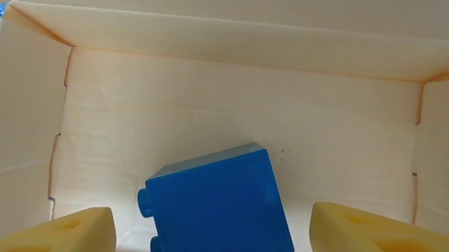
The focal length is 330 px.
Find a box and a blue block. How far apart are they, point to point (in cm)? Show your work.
Box: at (176, 28), depth ≈ 9.8 cm
Blue block: at (213, 205), depth ≈ 9.8 cm
Difference across the image ≈ 5.4 cm
Depth difference = 9.8 − 9.8 = 0.0 cm
Distance = √(difference across the image² + depth difference²) = √(5.4² + 0.0²) = 5.4 cm
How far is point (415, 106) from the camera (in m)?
0.130
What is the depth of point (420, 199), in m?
0.124
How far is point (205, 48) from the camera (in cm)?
11.5
